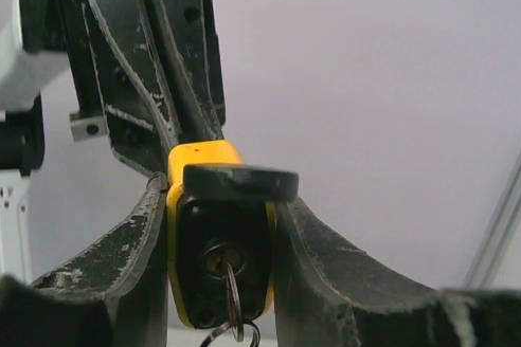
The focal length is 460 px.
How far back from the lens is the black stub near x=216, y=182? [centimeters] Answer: Its depth is about 10.8 cm.
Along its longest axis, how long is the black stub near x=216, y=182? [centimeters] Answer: Around 2.8 cm, longest side.
